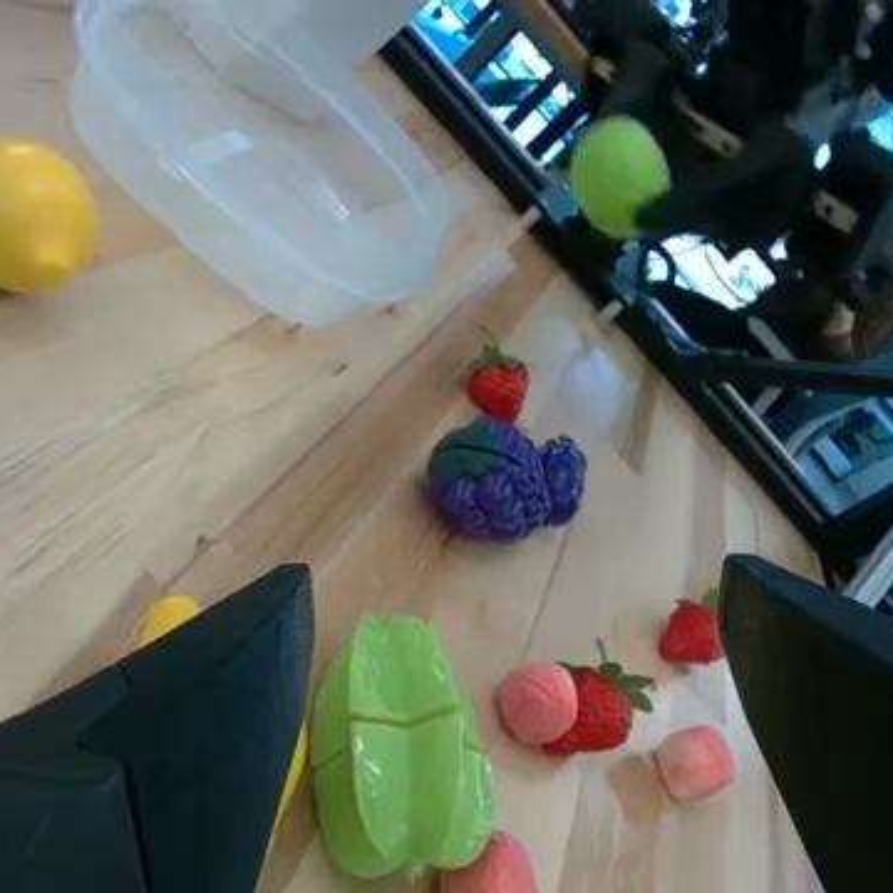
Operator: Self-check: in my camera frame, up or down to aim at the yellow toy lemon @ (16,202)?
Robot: Up.
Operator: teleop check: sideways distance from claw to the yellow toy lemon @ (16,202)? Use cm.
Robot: 13 centimeters left.
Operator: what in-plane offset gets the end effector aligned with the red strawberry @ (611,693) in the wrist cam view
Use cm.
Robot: 6 centimeters right, 14 centimeters down.
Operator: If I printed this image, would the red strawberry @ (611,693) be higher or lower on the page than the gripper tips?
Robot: Lower.
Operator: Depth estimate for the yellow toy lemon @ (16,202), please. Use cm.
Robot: 23 centimeters.
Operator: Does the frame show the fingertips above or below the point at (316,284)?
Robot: Below.
